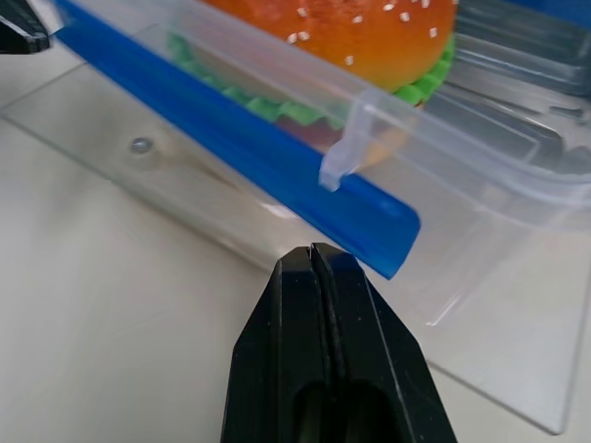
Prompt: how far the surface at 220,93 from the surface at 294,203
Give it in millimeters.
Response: They're about 38 mm apart.

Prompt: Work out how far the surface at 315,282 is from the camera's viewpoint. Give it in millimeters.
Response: Maybe 74 mm.

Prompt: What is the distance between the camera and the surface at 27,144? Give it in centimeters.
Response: Its depth is about 19.9 cm.

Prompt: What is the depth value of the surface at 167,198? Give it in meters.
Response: The surface at 167,198 sits about 0.178 m away.

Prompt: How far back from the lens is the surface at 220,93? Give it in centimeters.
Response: Approximately 11.0 cm.

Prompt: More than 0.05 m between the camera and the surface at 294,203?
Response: Yep

